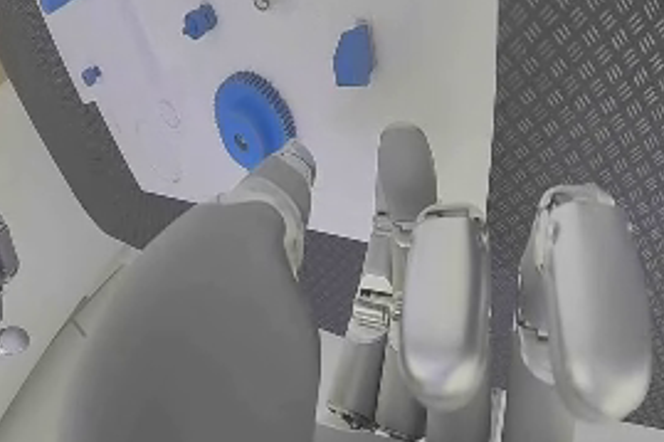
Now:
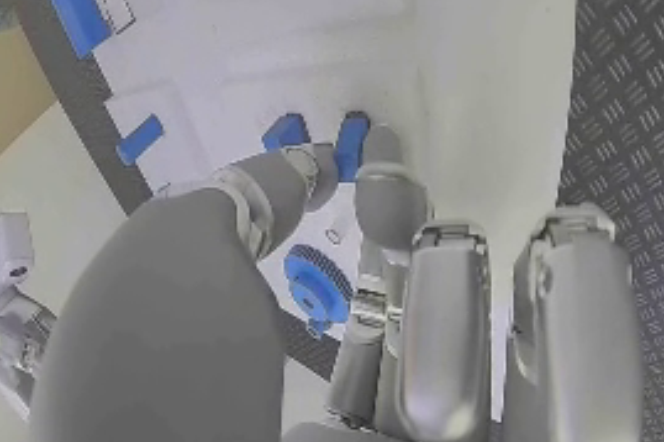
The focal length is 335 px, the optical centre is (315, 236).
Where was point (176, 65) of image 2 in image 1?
out of view
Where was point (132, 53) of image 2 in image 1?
out of view
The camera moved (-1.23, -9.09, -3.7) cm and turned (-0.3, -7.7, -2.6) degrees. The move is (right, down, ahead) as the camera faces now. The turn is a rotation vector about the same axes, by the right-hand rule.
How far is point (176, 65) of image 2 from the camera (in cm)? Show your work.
Same point in image 1: out of view, so can't triangulate
Depth ≈ 19.8 cm
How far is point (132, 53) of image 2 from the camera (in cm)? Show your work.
Same point in image 1: out of view, so can't triangulate
Depth ≈ 22.9 cm
